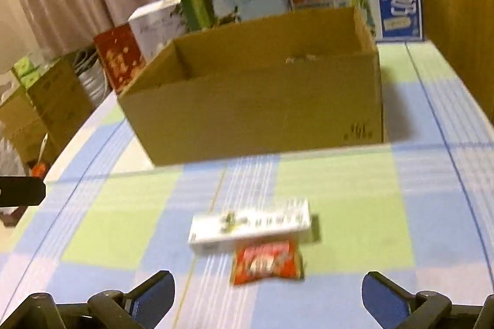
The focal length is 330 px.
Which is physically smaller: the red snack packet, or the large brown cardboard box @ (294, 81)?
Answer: The red snack packet.
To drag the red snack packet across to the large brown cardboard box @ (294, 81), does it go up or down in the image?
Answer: Up.
